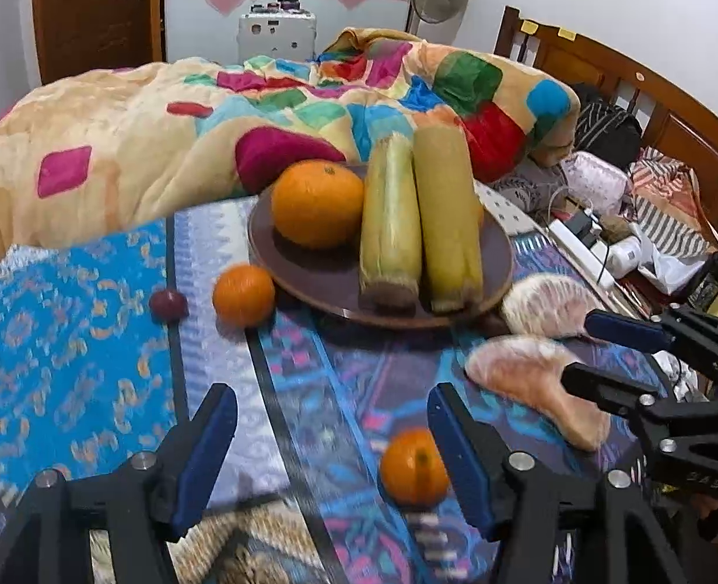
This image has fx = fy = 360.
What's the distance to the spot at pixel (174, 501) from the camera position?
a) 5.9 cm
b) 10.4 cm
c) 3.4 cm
a
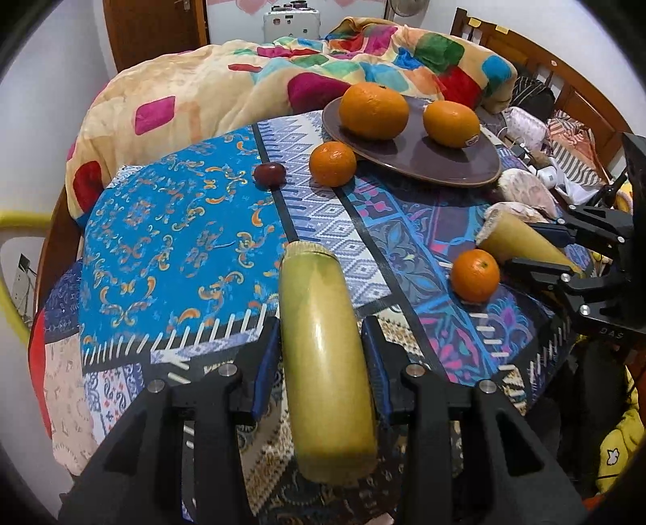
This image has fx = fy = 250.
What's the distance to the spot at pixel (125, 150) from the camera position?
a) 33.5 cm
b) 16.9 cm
a
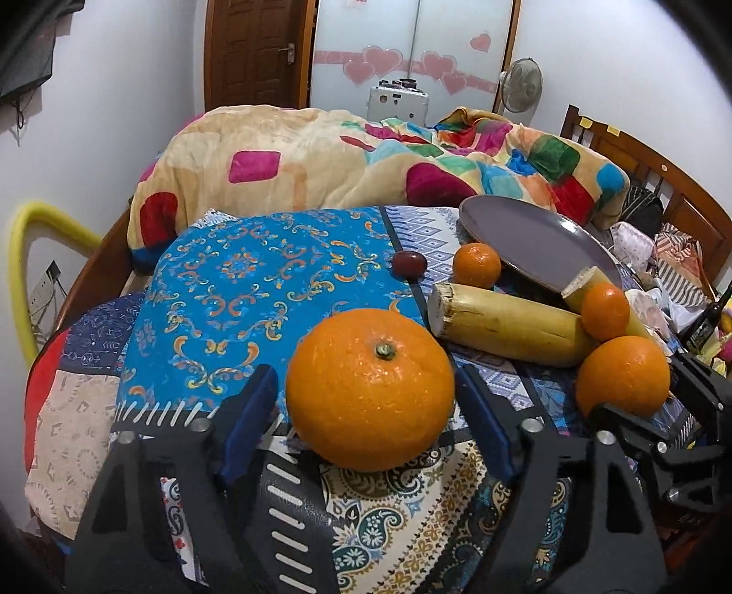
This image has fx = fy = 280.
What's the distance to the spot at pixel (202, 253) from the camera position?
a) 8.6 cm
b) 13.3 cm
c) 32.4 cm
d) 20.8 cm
d
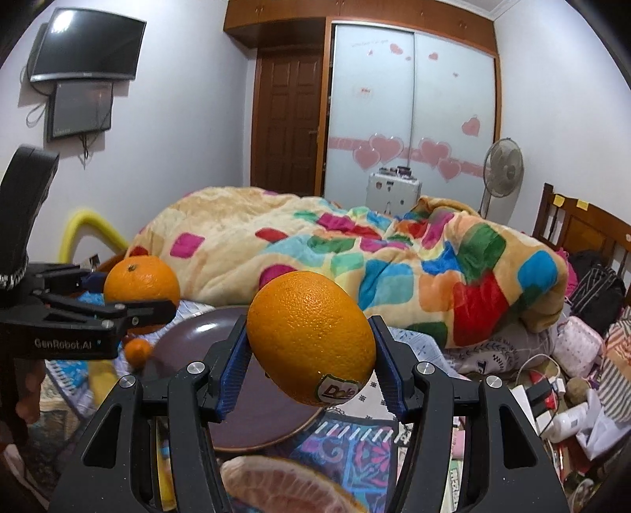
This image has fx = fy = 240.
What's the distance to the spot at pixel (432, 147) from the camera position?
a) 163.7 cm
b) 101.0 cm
a
